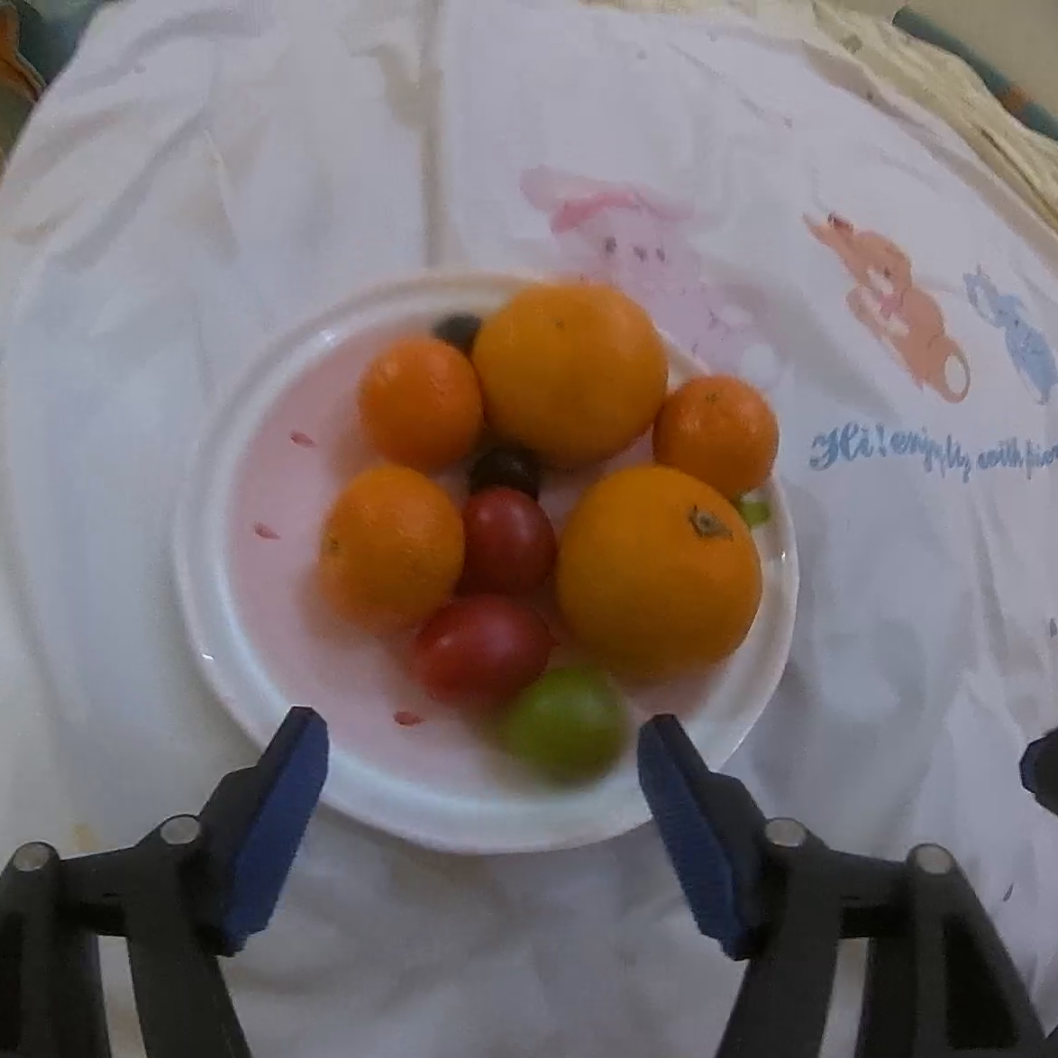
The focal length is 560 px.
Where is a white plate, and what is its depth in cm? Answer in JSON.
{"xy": [226, 560], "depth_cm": 14.9}
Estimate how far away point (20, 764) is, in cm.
12.0
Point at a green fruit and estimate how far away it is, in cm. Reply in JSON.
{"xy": [564, 731], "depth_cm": 14.0}
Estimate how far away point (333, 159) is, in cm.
21.9
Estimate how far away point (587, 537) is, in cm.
14.3
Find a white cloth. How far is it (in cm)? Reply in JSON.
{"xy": [478, 947], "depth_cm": 13.7}
